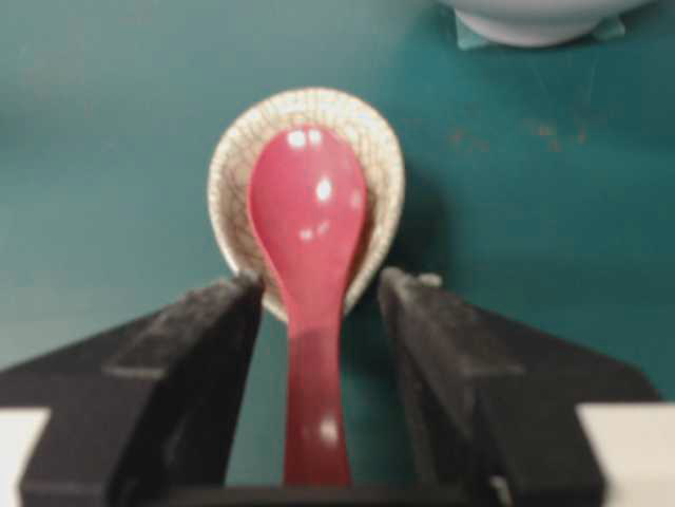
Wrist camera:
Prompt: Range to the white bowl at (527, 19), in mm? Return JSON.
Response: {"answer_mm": 242}

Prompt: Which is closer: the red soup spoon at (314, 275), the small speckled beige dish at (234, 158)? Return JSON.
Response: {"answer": "red soup spoon"}

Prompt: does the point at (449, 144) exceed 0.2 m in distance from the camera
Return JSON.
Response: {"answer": true}

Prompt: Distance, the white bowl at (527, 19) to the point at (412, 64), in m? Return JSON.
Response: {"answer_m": 0.066}

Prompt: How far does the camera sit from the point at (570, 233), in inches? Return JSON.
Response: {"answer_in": 9.6}

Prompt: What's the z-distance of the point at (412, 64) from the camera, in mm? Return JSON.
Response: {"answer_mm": 298}

